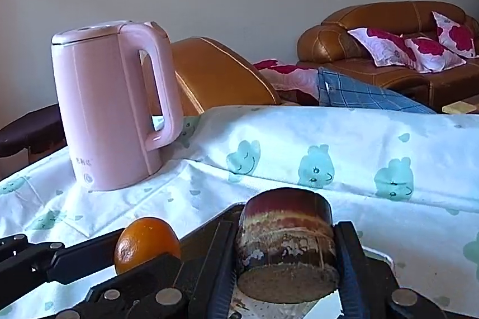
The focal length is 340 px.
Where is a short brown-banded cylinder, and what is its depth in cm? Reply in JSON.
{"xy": [285, 260], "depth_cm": 9.5}
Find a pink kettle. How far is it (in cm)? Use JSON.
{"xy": [115, 142], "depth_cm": 41.2}
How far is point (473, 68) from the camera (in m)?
2.273
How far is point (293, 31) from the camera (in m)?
2.527
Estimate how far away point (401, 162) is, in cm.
35.1
